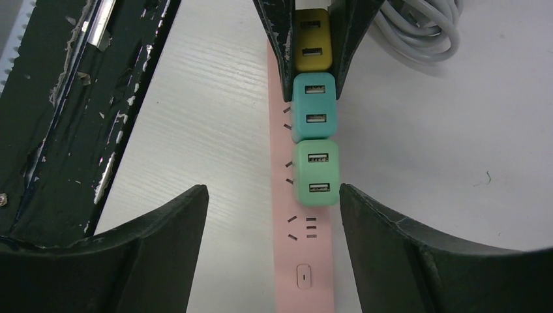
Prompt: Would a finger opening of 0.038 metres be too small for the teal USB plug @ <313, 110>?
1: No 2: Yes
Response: 1

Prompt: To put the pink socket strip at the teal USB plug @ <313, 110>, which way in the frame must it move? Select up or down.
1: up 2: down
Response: 1

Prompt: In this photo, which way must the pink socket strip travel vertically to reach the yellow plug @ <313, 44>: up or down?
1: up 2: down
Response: 1

